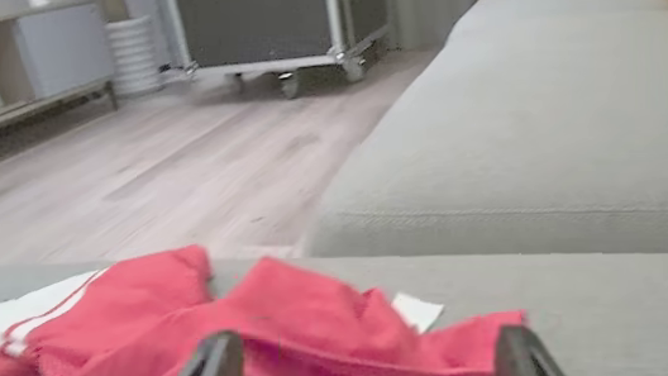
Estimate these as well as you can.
(1) Please compare the point at (x=505, y=141) and the point at (x=234, y=239) and say which is nearer to the camera.
1) the point at (x=234, y=239)
2) the point at (x=505, y=141)
Solution: 2)
(2) I'd like to know which is nearer the camera: the point at (x=328, y=206) or the point at (x=257, y=105).
1) the point at (x=257, y=105)
2) the point at (x=328, y=206)
Solution: 2)
(3) What depth would a depth sensor at the camera report for the point at (x=100, y=198)?
1) 380 centimeters
2) 539 centimeters
3) 189 centimeters
4) 268 centimeters
Solution: 3)
(4) What's the depth to the point at (x=637, y=276)?
1) 21 centimeters
2) 34 centimeters
Solution: 2)
(5) Is the point at (x=390, y=138) less than 30 centimeters out from the lens?
1) Yes
2) No
Solution: 2)
